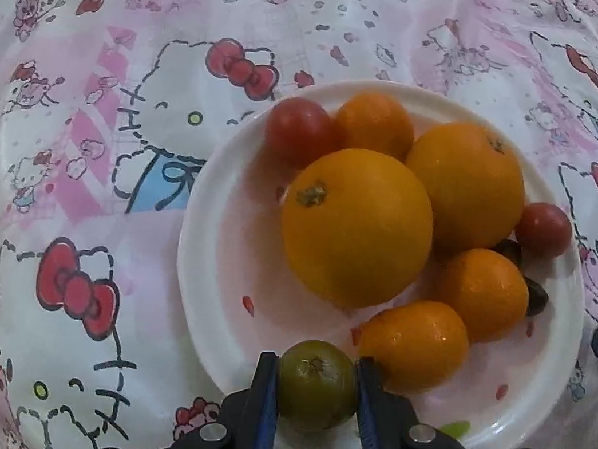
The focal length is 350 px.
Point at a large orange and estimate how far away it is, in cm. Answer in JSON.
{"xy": [356, 215], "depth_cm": 11.5}
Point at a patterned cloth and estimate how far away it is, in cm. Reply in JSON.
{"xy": [117, 42], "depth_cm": 17.6}
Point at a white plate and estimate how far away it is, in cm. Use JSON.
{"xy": [244, 303], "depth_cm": 14.6}
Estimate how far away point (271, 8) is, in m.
0.20
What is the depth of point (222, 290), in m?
0.14
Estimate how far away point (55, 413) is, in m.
0.11
